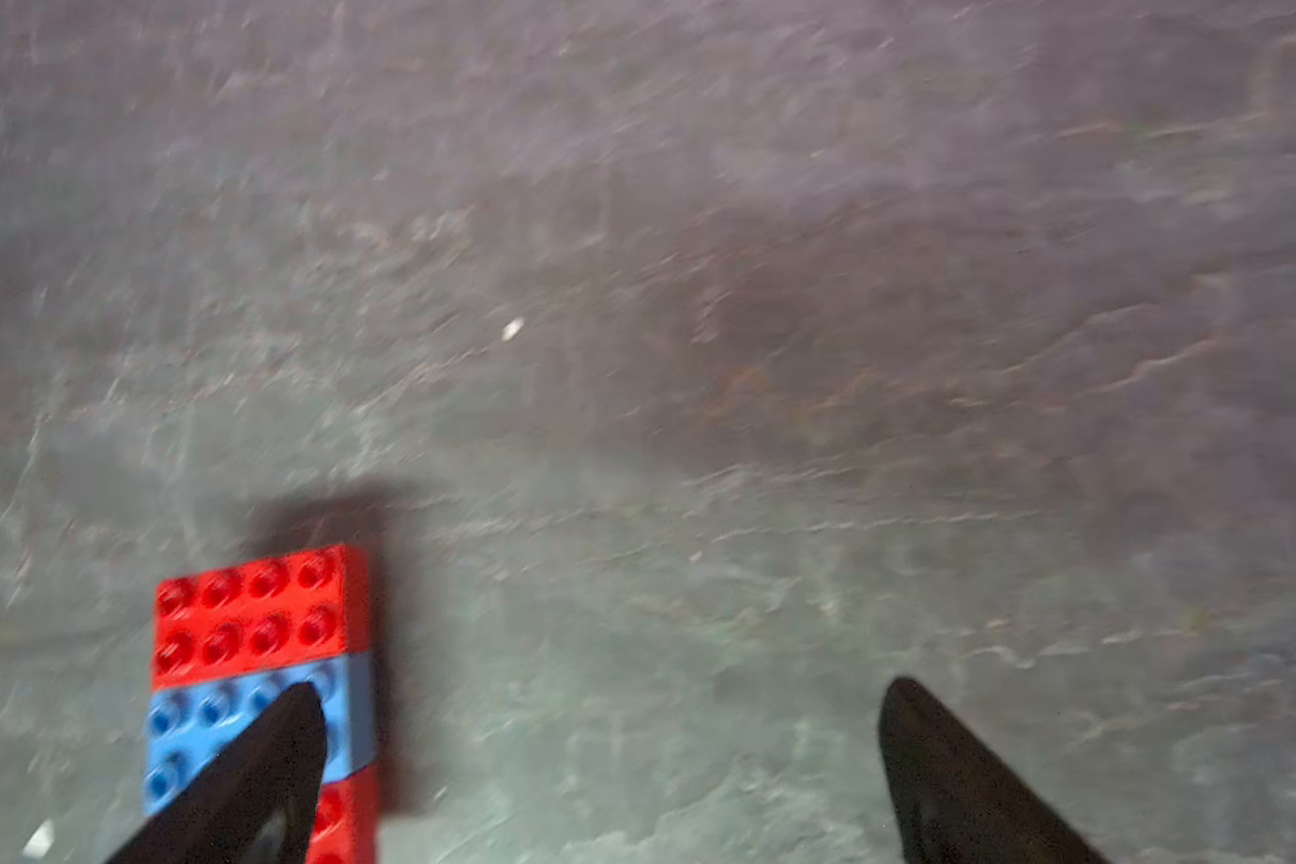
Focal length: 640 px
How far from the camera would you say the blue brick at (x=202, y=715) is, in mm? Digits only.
197

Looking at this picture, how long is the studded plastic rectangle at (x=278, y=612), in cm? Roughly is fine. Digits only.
7

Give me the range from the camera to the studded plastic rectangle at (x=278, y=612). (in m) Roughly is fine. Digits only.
0.21

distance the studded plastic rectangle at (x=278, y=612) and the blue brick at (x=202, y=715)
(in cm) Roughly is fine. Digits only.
3

